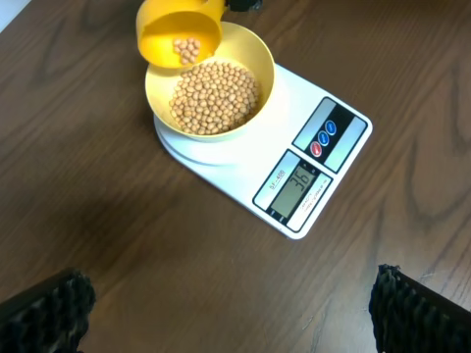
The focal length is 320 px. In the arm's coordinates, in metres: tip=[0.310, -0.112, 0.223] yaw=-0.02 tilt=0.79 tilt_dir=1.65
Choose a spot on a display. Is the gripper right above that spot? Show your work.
Display: at (302, 177)
Where the gripper would land: (255, 286)
Gap right in the picture ~ 0.050 m
Gap up in the picture ~ 0.104 m
Picture right, in the arm's axes = (cos(yaw), sin(yaw)) = (cos(-0.02), sin(-0.02)) = (1.000, -0.020)
Picture up, in the arm's axes = (-sin(yaw), cos(yaw)) = (0.020, 1.000)
Move = gap right * picture right + gap up * picture up = 0.050 * (1.000, -0.020) + 0.104 * (0.020, 1.000) = (0.052, 0.103) m
Target = tip + move = (0.310, -0.112) + (0.052, 0.103) = (0.362, -0.009) m
Length of the move = sqrt(0.052**2 + 0.103**2) = 0.115 m
Lined up (within 0.02 m)? 0.115 >= 0.02, so no
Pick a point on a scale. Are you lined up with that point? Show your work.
Scale: at (278, 168)
Where the gripper would land: (255, 286)
Gap right in the picture ~ 0.026 m
Gap up in the picture ~ 0.114 m
Picture right, in the arm's axes = (cos(yaw), sin(yaw)) = (cos(-0.02), sin(-0.02)) = (1.000, -0.020)
Picture up, in the arm's axes = (-sin(yaw), cos(yaw)) = (0.020, 1.000)
Move = gap right * picture right + gap up * picture up = 0.026 * (1.000, -0.020) + 0.114 * (0.020, 1.000) = (0.028, 0.113) m
Target = tip + move = (0.310, -0.112) + (0.028, 0.113) = (0.338, 0.001) m
Length of the move = sqrt(0.028**2 + 0.113**2) = 0.116 m
Lined up (within 0.02 m)? 0.116 >= 0.02, so no
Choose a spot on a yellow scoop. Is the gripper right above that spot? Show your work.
Yellow scoop: at (171, 20)
Where the gripper would land: (255, 286)
Gap right in the picture ~ -0.055 m
Gap up in the picture ~ 0.190 m
Picture right, in the arm's axes = (cos(yaw), sin(yaw)) = (cos(-0.02), sin(-0.02)) = (1.000, -0.020)
Picture up, in the arm's axes = (-sin(yaw), cos(yaw)) = (0.020, 1.000)
Move = gap right * picture right + gap up * picture up = -0.055 * (1.000, -0.020) + 0.190 * (0.020, 1.000) = (-0.051, 0.191) m
Target = tip + move = (0.310, -0.112) + (-0.051, 0.191) = (0.259, 0.079) m
Length of the move = sqrt((-0.051)**2 + 0.191**2) = 0.198 m
Lined up (within 0.02 m)? 0.198 >= 0.02, so no
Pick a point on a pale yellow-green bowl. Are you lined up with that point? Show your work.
Pale yellow-green bowl: at (243, 50)
Where the gripper would land: (255, 286)
Gap right in the picture ~ -0.005 m
Gap up in the picture ~ 0.223 m
Picture right, in the arm's axes = (cos(yaw), sin(yaw)) = (cos(-0.02), sin(-0.02)) = (1.000, -0.020)
Picture up, in the arm's axes = (-sin(yaw), cos(yaw)) = (0.020, 1.000)
Move = gap right * picture right + gap up * picture up = -0.005 * (1.000, -0.020) + 0.223 * (0.020, 1.000) = (-0.001, 0.223) m
Target = tip + move = (0.310, -0.112) + (-0.001, 0.223) = (0.309, 0.111) m
Length of the move = sqrt((-0.001)**2 + 0.223**2) = 0.223 m
Lined up (within 0.02 m)? 0.223 >= 0.02, so no
